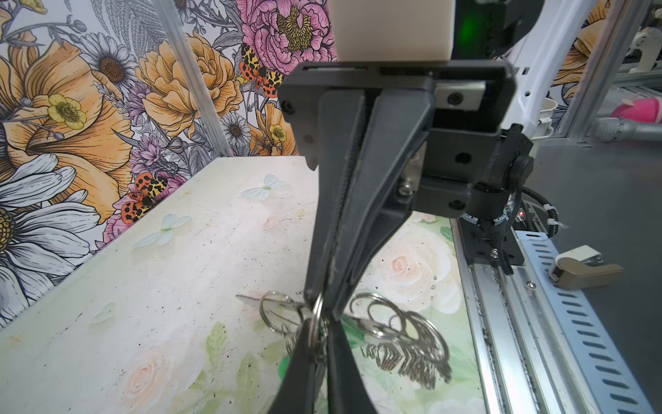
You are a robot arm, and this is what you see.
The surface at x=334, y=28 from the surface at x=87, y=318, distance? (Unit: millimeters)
about 549 millimeters

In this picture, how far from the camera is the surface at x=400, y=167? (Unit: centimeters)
about 8.9 centimeters

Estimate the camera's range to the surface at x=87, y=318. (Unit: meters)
about 0.385 meters

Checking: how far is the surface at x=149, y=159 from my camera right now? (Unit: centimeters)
about 65.9 centimeters

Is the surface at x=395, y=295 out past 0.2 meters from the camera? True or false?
true

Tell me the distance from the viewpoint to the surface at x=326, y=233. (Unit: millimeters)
about 86 millimeters

